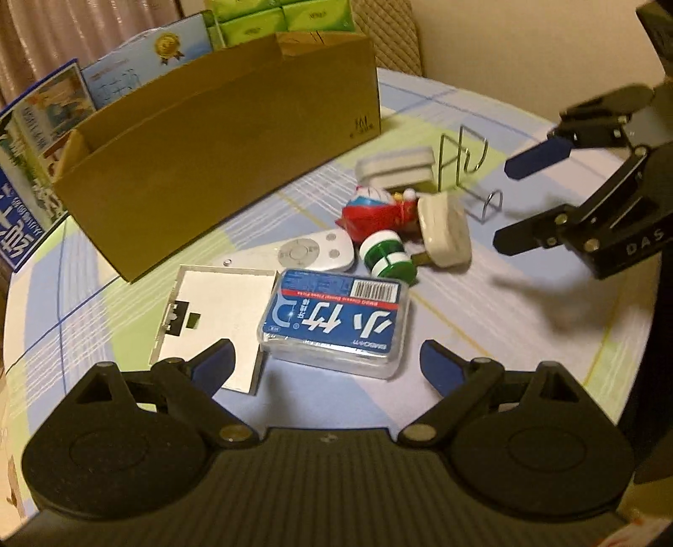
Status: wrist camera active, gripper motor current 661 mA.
<question>How far is the white remote seen at (316, 253) from where the picture was taken?</question>
<answer>approx. 23.4 cm</answer>
<question>Which sits closer to the camera, the spot at pixel (381, 232) or the blue floss-pick case seen at (337, 320), in this frame?</question>
<answer>the blue floss-pick case seen at (337, 320)</answer>
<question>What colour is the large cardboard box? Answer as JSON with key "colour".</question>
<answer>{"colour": "brown"}</answer>
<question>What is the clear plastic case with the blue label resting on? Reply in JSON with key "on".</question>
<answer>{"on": "flat white square panel"}</answer>
<question>How far into the scene is the flat white card seen at (215, 320), counting from the camera?</question>
<answer>approx. 21.2 cm</answer>
<question>If I'm looking through this camera, how far away is the cream plug seen at (446, 232)?</question>
<answer>approx. 19.5 cm</answer>
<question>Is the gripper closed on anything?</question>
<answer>No, the gripper's jaws are open and not touching anything.</answer>
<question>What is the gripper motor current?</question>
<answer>661 mA</answer>
